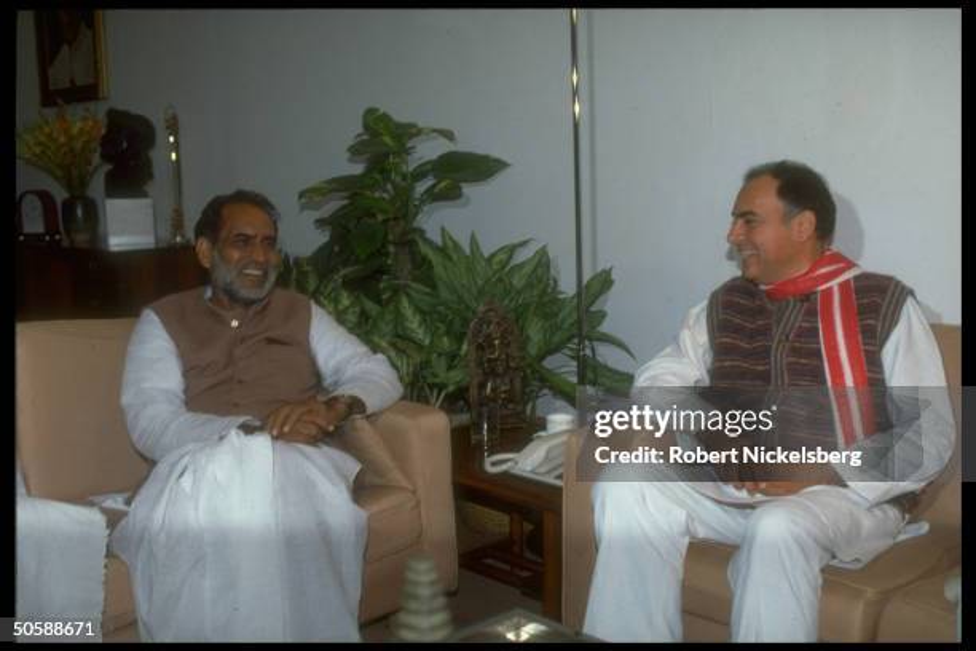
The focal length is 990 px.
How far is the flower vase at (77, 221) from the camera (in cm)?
341.6
